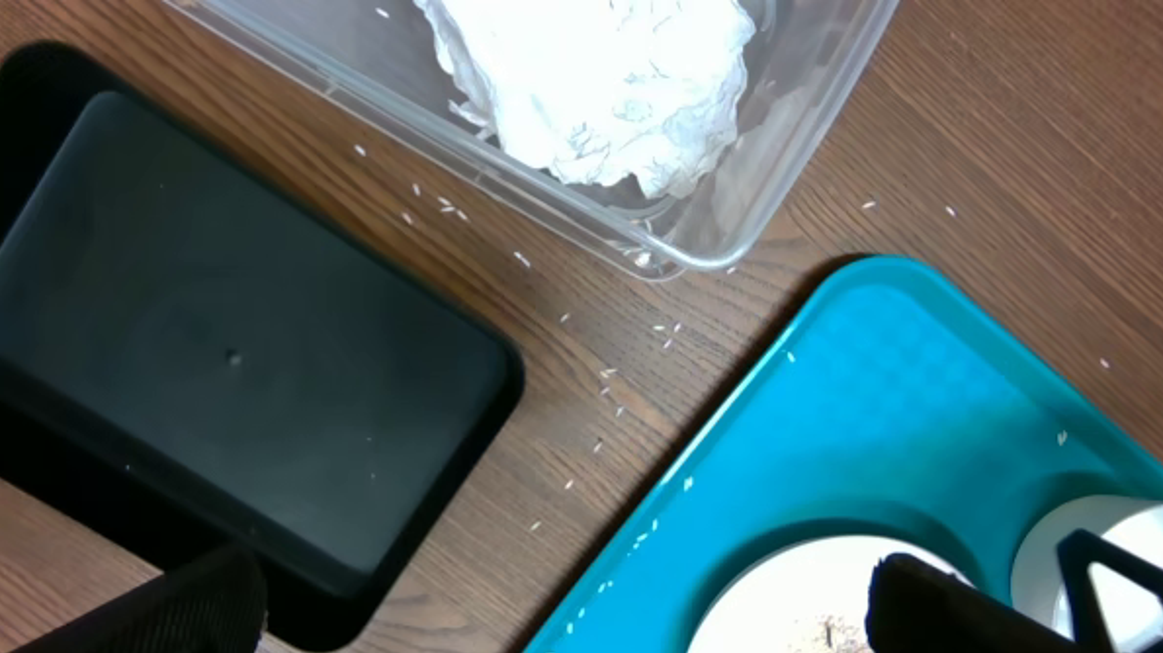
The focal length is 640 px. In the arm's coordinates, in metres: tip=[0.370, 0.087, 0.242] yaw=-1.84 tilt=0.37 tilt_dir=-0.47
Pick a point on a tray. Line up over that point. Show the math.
Tray: pixel (890, 423)
Where the gripper would land: (530, 373)
Error right in the picture ≈ 0.200 m
Error up in the picture ≈ -0.027 m
Picture right, in the arm's axes = (cos(yaw), sin(yaw)) = (cos(-1.84), sin(-1.84)) = (-0.266, -0.964)
Picture up, in the arm's axes = (-sin(yaw), cos(yaw)) = (0.964, -0.266)
Move = error right × picture right + error up × picture up = 0.200 × (-0.266, -0.964) + (-0.027) × (0.964, -0.266) = (-0.079, -0.186) m
New position = tip + move = (0.370, 0.087) + (-0.079, -0.186) = (0.291, -0.099) m
Distance to move = √((-0.079)² + (-0.186)²) = 0.202 m
Lined up to begin with (within 0.02 m)? 0.202 ≥ 0.02, so no
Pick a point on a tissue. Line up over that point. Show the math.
Tissue: pixel (599, 81)
Where the gripper would land: (530, 373)
Error right in the picture ≈ 0.031 m
Error up in the picture ≈ 0.144 m
Picture right, in the arm's axes = (cos(yaw), sin(yaw)) = (cos(-1.84), sin(-1.84)) = (-0.266, -0.964)
Picture up, in the arm's axes = (-sin(yaw), cos(yaw)) = (0.964, -0.266)
Move = error right × picture right + error up × picture up = 0.031 × (-0.266, -0.964) + 0.144 × (0.964, -0.266) = (0.131, -0.068) m
New position = tip + move = (0.370, 0.087) + (0.131, -0.068) = (0.501, 0.019) m
Distance to move = √(0.131² + (-0.068)²) = 0.148 m
Lined up to begin with (within 0.02 m)? 0.148 ≥ 0.02, so no
